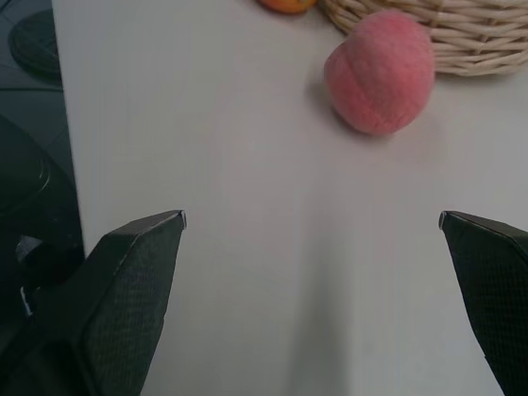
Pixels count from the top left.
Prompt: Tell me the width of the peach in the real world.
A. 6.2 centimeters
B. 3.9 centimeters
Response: A. 6.2 centimeters

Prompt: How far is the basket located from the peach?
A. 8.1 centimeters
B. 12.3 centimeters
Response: A. 8.1 centimeters

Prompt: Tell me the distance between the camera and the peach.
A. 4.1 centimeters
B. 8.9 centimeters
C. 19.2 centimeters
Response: C. 19.2 centimeters

